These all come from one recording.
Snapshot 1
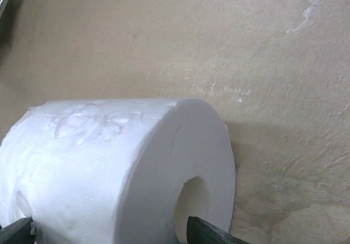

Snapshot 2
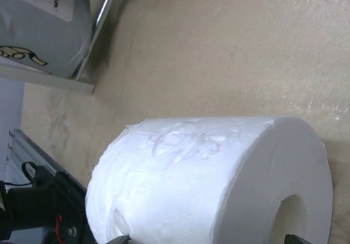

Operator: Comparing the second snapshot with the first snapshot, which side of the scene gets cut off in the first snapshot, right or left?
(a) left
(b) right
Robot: a
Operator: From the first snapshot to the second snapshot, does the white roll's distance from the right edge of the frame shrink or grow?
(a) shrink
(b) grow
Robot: a
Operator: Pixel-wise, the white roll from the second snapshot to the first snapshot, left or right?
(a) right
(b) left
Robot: b
